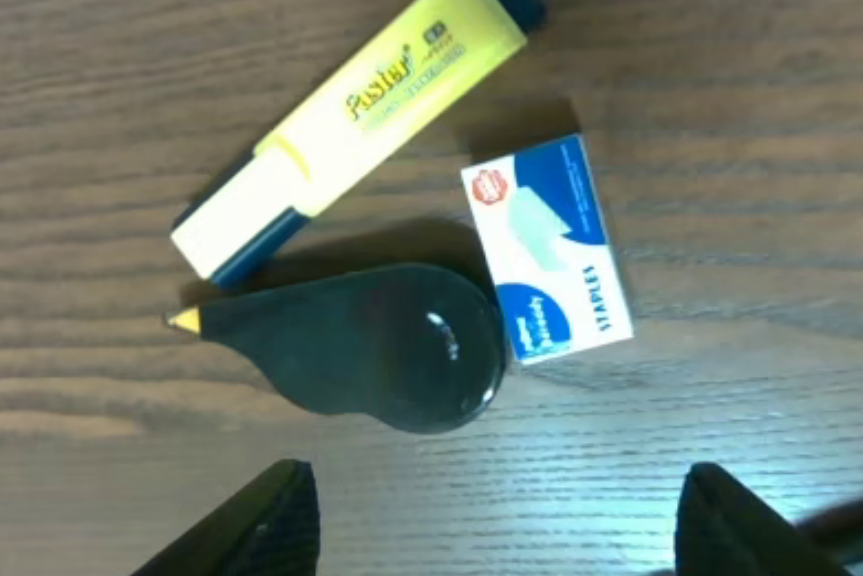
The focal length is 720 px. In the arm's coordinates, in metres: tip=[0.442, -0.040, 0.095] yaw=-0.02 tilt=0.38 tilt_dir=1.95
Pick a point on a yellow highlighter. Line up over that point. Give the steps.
Yellow highlighter: at (457, 32)
Where the gripper would land: (541, 343)
Gap right in the image ≈ -0.022 m
Gap up in the image ≈ 0.077 m
Image right, in the arm's axes = (cos(yaw), sin(yaw)) = (cos(-0.02), sin(-0.02)) = (1.000, -0.020)
Image up, in the arm's axes = (-sin(yaw), cos(yaw)) = (0.020, 1.000)
Move = gap right × image right + gap up × image up = -0.022 × (1.000, -0.020) + 0.077 × (0.020, 1.000) = (-0.020, 0.077) m
Target = tip + move = (0.442, -0.040) + (-0.020, 0.077) = (0.422, 0.037) m
Length of the move = √((-0.020)² + 0.077²) = 0.080 m
Already lined up (within 0.02 m)? 0.080 ≥ 0.02, so no
